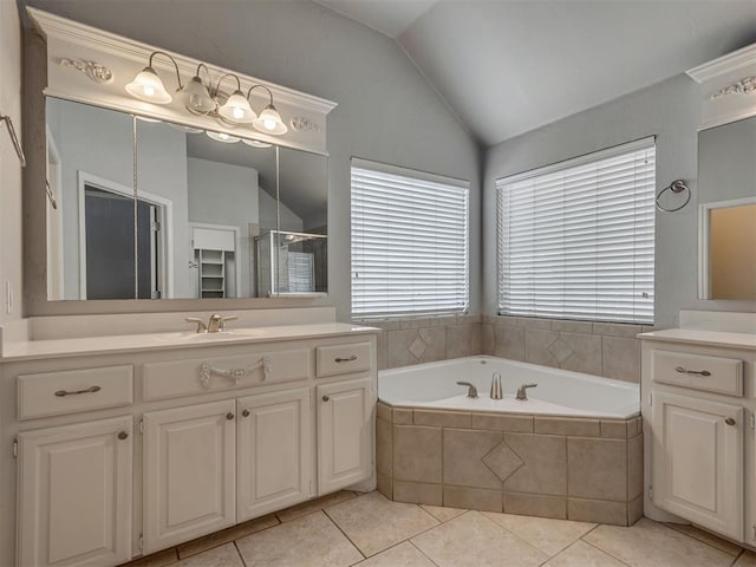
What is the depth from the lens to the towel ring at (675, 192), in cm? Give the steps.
Edge pixels: (655, 196), (691, 196)
Physical size across the view ~ 21.1 cm
Size in the image = 691 - 655 = 36 px
Focal length ~ 390 px
Depth = focal length * physical size / size in the image = 390 * 21.1 / 36 = 228.6 cm
